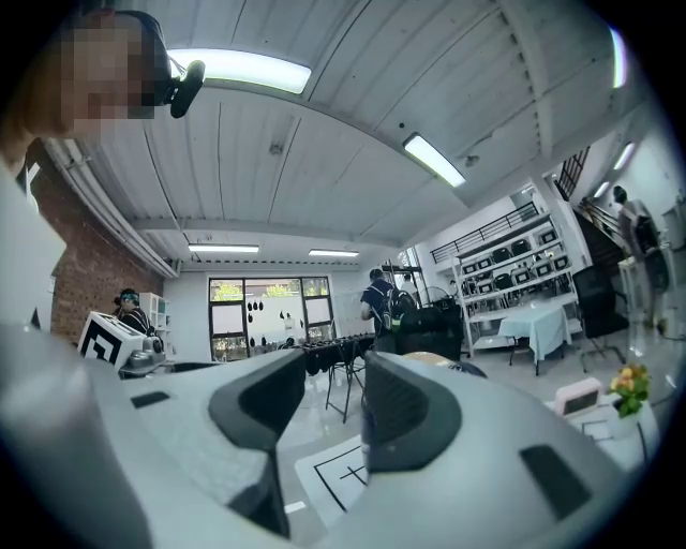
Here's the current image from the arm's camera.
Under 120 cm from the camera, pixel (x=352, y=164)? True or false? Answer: false
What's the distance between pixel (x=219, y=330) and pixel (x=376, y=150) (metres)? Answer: ~4.89 m
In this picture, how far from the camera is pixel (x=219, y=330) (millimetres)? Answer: ~3531 mm
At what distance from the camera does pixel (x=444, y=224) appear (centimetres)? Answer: ~308 cm
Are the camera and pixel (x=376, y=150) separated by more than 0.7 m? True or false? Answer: true
